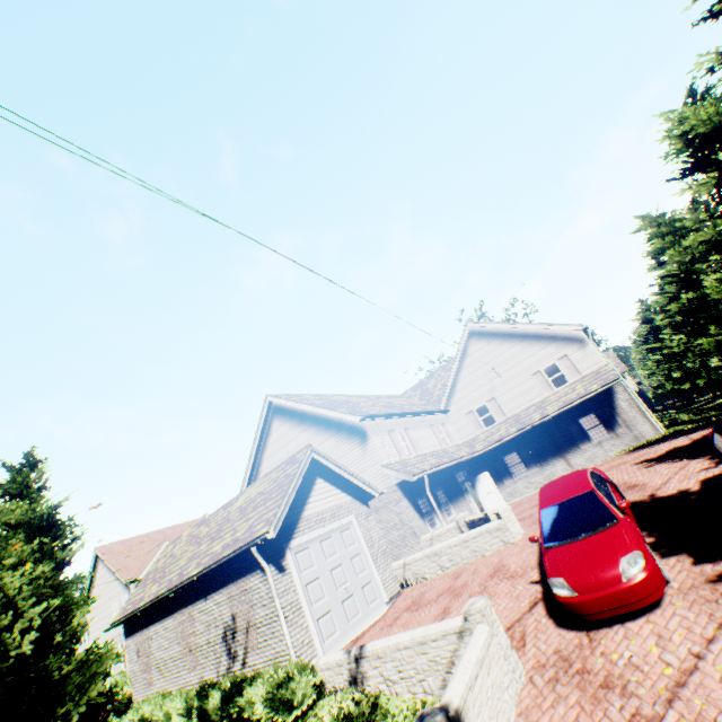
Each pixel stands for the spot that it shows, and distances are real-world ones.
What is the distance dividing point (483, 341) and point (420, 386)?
8.67 meters

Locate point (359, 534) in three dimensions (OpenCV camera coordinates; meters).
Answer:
(-0.06, 6.37, 13.27)

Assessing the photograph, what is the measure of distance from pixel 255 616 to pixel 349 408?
10305mm

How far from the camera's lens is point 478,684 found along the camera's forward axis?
18.5ft

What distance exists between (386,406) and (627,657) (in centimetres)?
1730

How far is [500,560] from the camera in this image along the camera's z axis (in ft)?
34.8

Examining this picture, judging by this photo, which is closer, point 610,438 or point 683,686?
point 683,686

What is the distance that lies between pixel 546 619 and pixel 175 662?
12600 mm

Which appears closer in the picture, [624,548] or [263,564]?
[624,548]

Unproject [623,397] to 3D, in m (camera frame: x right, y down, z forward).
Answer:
(14.49, 2.02, 19.94)

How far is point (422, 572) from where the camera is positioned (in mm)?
12781

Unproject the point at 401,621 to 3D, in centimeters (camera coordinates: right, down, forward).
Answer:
(118, 769, 1068)

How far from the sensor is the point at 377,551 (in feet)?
44.1

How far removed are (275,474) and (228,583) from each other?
144 inches

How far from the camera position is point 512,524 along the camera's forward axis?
37.1ft

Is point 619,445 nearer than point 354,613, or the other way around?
point 354,613

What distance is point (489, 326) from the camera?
2416 centimetres

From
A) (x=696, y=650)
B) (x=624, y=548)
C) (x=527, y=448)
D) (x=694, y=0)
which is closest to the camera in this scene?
(x=696, y=650)

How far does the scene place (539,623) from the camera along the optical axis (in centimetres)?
745

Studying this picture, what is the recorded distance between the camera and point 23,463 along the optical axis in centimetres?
1975

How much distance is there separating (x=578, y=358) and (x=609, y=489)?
14.7 meters

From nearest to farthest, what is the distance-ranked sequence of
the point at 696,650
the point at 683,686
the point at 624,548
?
the point at 683,686 < the point at 696,650 < the point at 624,548

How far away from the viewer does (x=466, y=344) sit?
83.3 feet
